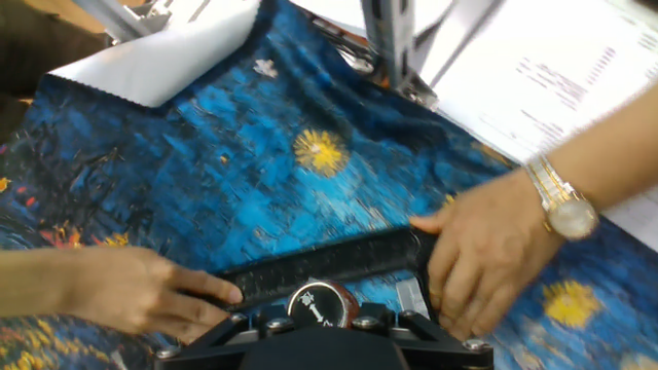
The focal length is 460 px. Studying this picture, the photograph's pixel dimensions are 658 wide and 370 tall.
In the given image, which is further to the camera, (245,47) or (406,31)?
(245,47)

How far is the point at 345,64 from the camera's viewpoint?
1.592ft

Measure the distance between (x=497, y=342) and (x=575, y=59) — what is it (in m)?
0.29

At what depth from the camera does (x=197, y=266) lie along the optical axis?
49.7cm

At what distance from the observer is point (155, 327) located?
43.4cm

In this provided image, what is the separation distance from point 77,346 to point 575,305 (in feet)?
1.67

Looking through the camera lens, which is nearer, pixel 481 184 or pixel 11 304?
pixel 11 304

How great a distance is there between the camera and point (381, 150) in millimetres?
483

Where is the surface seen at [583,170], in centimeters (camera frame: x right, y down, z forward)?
(19.8, -0.8, 36.9)

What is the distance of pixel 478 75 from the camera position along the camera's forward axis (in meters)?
0.48

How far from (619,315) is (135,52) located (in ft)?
1.81

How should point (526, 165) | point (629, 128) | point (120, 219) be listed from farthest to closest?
point (120, 219) → point (526, 165) → point (629, 128)

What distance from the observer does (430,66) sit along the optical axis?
49.8 cm

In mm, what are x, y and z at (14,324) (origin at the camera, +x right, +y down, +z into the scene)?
(-351, 159, 514)

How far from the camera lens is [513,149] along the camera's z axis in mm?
467

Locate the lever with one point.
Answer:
(320, 302)

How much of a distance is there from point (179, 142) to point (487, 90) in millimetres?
338

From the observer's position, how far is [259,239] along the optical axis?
49.2 centimetres
